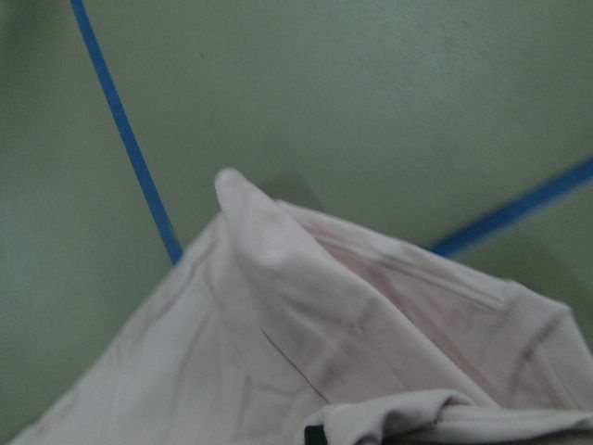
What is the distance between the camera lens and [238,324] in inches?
9.88

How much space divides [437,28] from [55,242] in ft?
0.955

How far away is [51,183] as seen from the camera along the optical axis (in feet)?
1.047

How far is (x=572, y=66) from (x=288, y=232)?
0.563 feet

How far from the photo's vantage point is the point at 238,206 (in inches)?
10.11

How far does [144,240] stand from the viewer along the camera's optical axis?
0.284 meters

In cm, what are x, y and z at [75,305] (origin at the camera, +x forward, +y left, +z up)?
(29.2, 15.2, -5.8)

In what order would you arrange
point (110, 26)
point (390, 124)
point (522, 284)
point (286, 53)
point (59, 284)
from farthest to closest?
point (110, 26), point (59, 284), point (286, 53), point (390, 124), point (522, 284)

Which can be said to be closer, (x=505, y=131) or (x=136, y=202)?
(x=505, y=131)

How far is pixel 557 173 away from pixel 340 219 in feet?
0.367

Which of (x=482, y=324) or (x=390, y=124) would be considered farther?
(x=390, y=124)

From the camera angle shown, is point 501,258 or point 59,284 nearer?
point 501,258

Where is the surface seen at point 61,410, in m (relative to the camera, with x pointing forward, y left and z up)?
(0.280, 0.155, -0.124)

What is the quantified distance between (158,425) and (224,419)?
0.146ft

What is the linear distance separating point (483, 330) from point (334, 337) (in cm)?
7.4

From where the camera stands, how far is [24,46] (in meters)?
0.353

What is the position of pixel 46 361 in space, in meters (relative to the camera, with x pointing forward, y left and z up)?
(0.292, 0.172, -0.096)

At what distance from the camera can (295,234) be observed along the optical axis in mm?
241

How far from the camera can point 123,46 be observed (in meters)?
0.318

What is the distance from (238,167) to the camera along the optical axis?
0.886 ft

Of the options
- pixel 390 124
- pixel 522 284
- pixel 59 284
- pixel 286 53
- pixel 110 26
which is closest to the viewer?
pixel 522 284

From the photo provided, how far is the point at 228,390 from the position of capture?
0.247 m

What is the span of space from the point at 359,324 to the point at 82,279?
19.5cm
